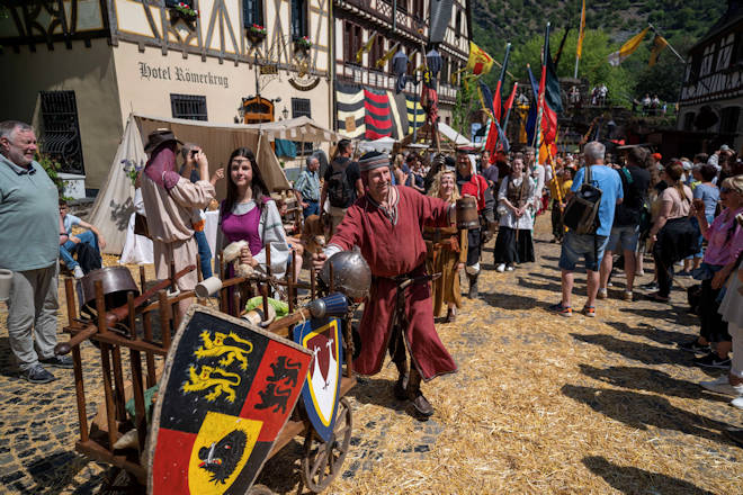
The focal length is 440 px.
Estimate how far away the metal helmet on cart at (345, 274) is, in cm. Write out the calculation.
Edge pixels: (319, 274), (371, 274)
True span ≈ 28.1 cm
Span in pixels = 371 - 319 = 52 px
Distance = focal length · true span / span in pixels = 440 · 28.1 / 52 = 237.8 cm
